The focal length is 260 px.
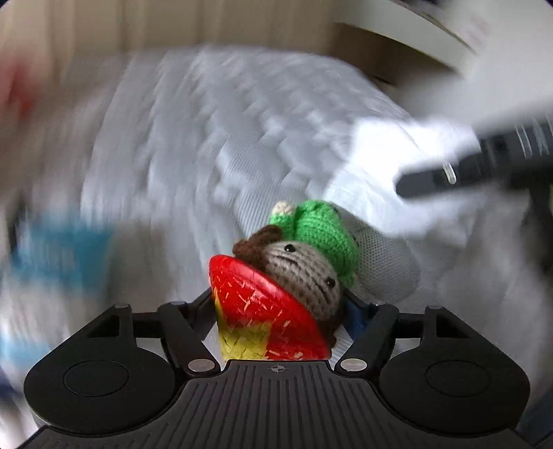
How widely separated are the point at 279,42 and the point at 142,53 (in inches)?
13.68

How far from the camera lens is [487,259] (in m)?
0.236

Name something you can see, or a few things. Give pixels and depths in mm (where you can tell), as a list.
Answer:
- tissue (380, 149)
- crochet doll (304, 273): 109 mm

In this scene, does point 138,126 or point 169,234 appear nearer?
point 169,234

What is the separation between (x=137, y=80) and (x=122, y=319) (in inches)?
16.54

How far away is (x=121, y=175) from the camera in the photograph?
210 mm

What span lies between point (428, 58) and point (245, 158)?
4.741 feet

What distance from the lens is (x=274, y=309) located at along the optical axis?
9.6 cm

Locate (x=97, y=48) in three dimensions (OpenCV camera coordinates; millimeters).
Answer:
(-417, -415, 375)

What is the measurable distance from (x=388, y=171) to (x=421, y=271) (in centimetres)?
12.1

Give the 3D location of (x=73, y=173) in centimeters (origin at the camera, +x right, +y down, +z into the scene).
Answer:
(-21.1, -5.6, 20.0)

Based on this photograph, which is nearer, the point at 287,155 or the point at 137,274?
the point at 137,274

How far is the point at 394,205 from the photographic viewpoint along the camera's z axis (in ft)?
0.472

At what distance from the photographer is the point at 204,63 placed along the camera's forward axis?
1.338 ft

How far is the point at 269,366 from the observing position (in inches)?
2.38

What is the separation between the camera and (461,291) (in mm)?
202

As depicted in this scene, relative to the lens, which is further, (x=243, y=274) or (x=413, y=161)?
(x=413, y=161)

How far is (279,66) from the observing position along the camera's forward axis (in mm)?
452
